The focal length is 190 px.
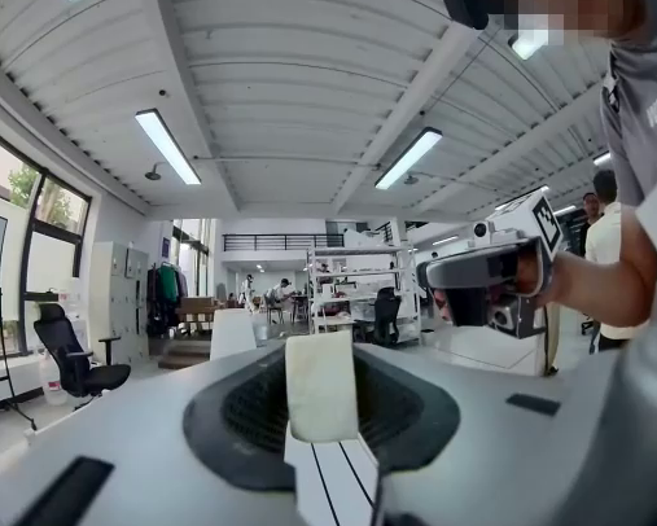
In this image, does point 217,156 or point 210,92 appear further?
point 217,156

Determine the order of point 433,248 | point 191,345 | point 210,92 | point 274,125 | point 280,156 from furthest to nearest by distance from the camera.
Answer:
point 433,248 > point 191,345 > point 280,156 > point 274,125 > point 210,92

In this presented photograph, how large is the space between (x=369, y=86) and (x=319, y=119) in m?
0.611

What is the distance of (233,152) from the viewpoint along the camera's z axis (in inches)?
79.88

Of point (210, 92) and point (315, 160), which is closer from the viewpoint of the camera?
point (210, 92)

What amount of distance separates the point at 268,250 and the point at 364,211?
98.78 inches

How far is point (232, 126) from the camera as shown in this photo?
5.306 feet

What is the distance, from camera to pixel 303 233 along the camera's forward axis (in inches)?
194.08

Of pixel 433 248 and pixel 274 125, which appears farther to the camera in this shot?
pixel 433 248

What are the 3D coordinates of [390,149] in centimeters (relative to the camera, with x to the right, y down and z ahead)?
(83.7, -147.1, 228.7)

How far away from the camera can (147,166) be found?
1851mm

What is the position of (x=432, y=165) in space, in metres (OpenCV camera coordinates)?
(1.631, -1.488, 2.661)

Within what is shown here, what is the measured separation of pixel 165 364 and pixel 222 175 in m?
3.040

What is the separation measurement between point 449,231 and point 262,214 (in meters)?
4.739

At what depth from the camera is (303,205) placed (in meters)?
3.687

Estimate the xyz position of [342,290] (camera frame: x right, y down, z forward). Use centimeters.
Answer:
(25.3, 49.2, 343.5)

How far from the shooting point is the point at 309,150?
2229 millimetres

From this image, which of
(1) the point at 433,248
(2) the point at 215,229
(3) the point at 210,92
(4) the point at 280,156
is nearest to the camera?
(3) the point at 210,92

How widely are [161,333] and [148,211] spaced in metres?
2.358

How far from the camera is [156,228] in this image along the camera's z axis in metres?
3.293

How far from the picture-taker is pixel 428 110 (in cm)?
160.4

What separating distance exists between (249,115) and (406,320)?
3968 millimetres

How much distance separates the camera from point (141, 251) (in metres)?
2.371
